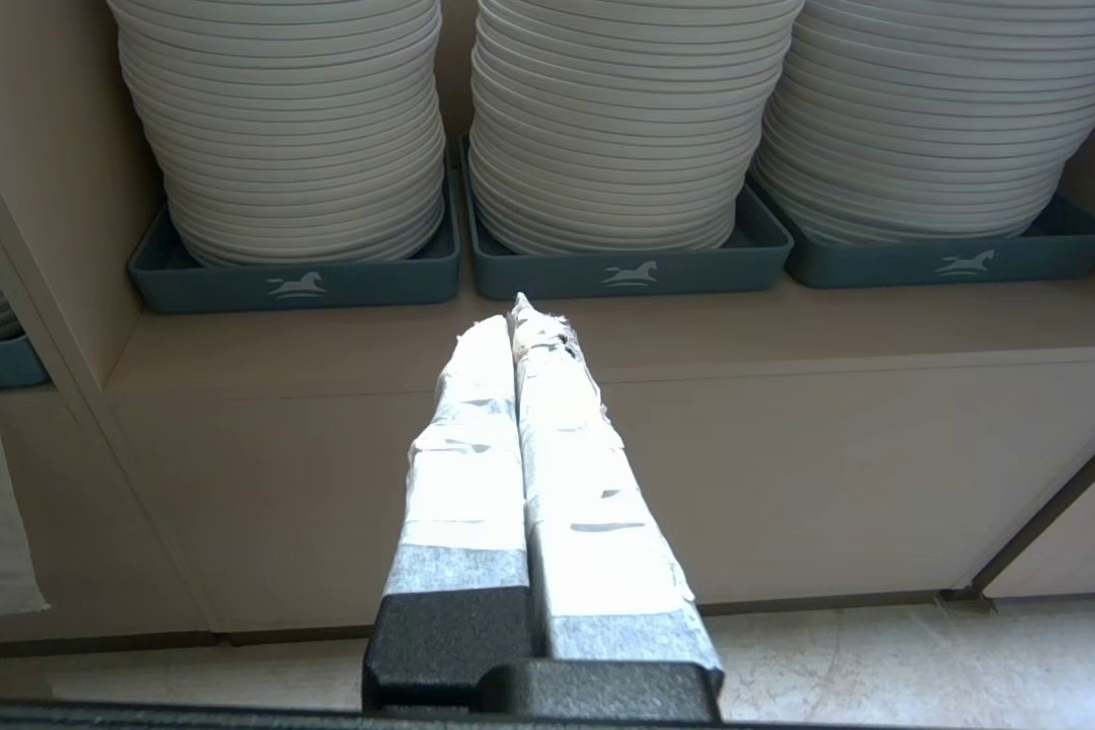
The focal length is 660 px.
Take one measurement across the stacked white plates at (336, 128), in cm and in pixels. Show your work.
Physical size ≈ 22.1 cm
Edges: (145, 133), (442, 126)
Apparent size = √((442 - 145)² + (133 - 126)²) = 297 px
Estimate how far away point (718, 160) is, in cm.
47.9
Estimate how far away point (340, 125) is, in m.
0.448
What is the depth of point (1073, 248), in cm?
52.5
